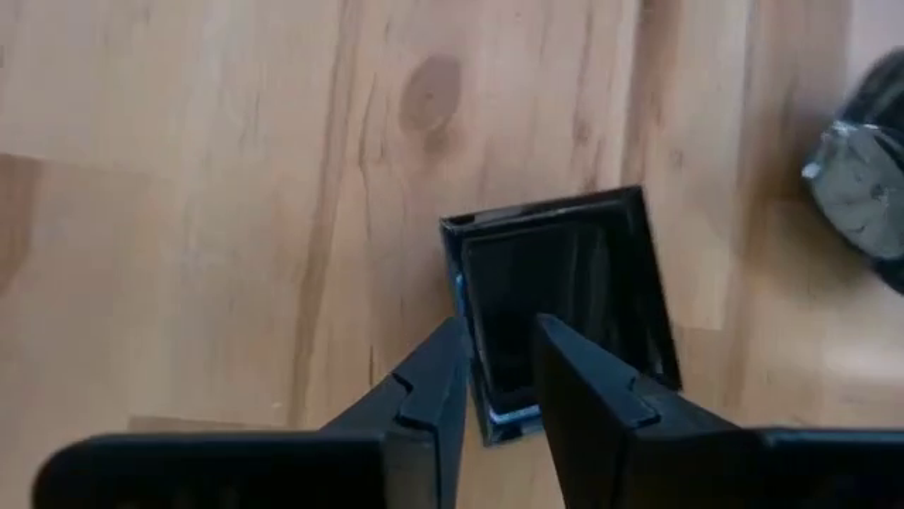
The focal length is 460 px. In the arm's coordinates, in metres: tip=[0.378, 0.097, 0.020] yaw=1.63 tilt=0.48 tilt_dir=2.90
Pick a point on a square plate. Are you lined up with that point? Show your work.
Square plate: at (565, 299)
Spot straight below the gripper: (487, 328)
Error right in the picture ~ 0.024 m
Error up in the picture ~ 0.009 m
Picture right, in the arm's axes = (cos(yaw), sin(yaw)) = (cos(1.63), sin(1.63)) = (-0.059, 0.998)
Picture up, in the arm's axes = (-sin(yaw), cos(yaw)) = (-0.998, -0.059)
Move = error right * picture right + error up * picture up = 0.024 * (-0.059, 0.998) + 0.009 * (-0.998, -0.059) = (-0.010, 0.023) m
Goal = tip + move = (0.378, 0.097) + (-0.010, 0.023) = (0.368, 0.120) m
Length of the move = sqrt((-0.010)**2 + 0.023**2) = 0.025 m
Lined up (within 0.02 m)? 0.025 >= 0.02, so no
